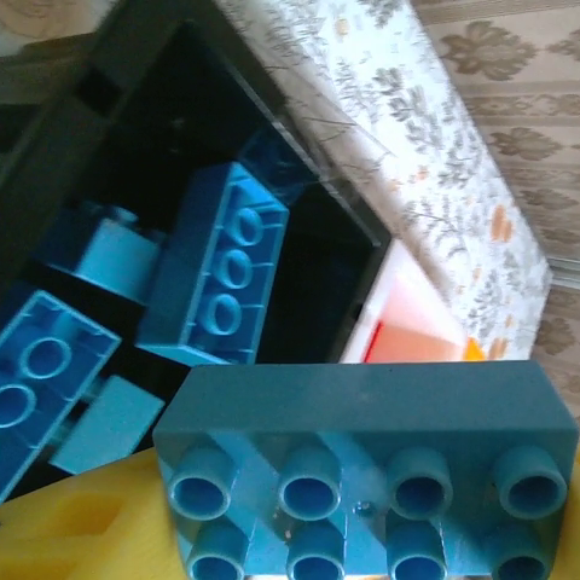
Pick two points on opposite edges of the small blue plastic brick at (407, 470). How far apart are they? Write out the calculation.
Physical size: about 6.5 cm
Edges: (161, 470), (570, 470)
Size in pixels = 570 - 161 = 409 px
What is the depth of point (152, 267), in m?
0.153
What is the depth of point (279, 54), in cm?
22.0
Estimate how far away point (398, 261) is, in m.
0.193
